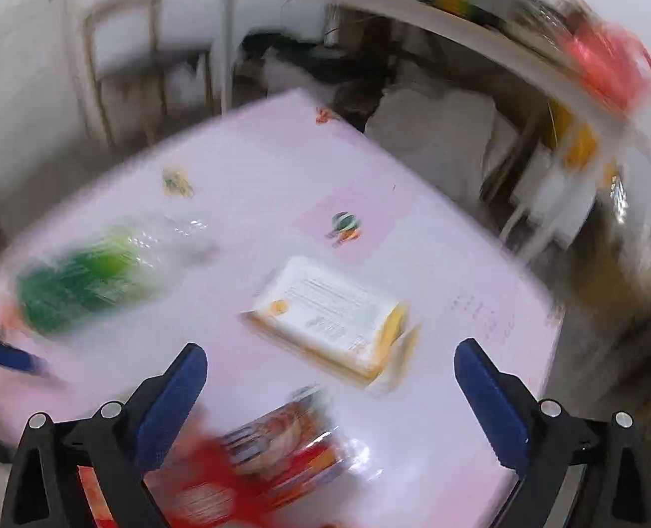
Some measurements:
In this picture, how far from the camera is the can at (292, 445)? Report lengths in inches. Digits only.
6.2
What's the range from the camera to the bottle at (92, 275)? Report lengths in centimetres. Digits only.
20.6
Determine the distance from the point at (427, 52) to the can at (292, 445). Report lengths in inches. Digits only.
69.2
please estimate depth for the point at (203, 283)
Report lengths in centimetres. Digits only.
28.1
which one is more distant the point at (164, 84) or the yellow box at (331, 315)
point at (164, 84)
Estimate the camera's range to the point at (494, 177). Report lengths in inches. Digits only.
44.1
